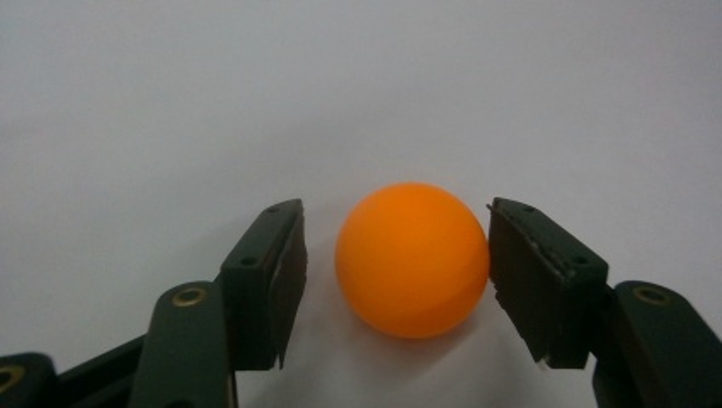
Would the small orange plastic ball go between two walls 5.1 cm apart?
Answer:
yep
